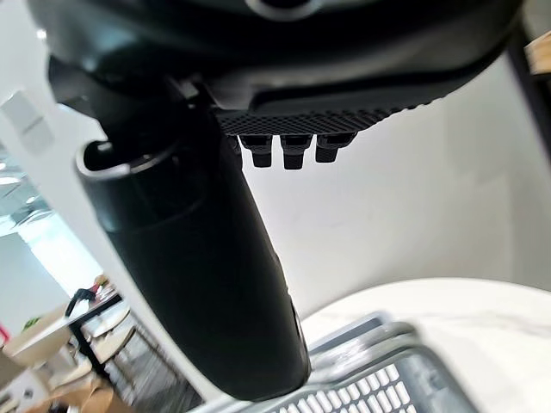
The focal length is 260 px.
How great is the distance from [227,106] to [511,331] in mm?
566

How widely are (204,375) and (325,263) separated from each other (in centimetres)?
65.1

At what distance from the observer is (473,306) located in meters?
0.491

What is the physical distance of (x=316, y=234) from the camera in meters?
0.689

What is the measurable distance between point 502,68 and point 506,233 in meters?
0.409

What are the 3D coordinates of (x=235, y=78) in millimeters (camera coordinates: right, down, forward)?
(-7, -25, 48)

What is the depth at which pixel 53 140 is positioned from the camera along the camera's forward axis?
645 mm

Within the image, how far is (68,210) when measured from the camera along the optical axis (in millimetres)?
693

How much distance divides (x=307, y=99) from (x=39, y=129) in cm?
85.0

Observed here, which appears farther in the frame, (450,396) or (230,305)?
(450,396)

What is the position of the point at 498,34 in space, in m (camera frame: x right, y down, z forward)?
(0.039, -0.031, 0.044)

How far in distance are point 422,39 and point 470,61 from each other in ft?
0.041

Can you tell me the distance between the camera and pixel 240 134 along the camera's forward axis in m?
0.089

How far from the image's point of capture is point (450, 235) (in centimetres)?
68.5

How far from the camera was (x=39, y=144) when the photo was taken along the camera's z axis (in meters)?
0.648

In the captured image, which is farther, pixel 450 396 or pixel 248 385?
pixel 450 396

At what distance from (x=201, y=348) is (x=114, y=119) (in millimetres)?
57

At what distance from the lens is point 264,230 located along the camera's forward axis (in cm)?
7.1

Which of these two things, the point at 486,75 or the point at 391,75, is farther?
the point at 486,75

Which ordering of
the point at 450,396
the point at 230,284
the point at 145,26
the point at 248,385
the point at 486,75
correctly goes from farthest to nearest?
the point at 486,75 > the point at 450,396 > the point at 248,385 > the point at 230,284 > the point at 145,26

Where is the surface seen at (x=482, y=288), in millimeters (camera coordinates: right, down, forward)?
(410, 149, 512)

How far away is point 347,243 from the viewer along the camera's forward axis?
0.692m

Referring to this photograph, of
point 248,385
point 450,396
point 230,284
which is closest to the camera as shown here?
point 230,284
